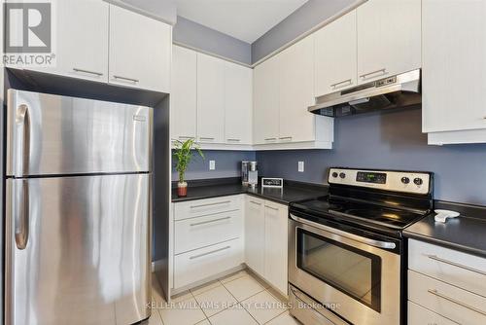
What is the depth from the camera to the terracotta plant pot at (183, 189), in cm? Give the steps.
Edge pixels: (182, 181), (182, 196)
Actual size across the line of sight: about 14.2 cm
Size in the image = 196 - 181 = 15 px
Focal length: about 210 px
Distance from the camera = focal length * actual size / size in the image = 210 * 14.2 / 15 = 198.8 cm
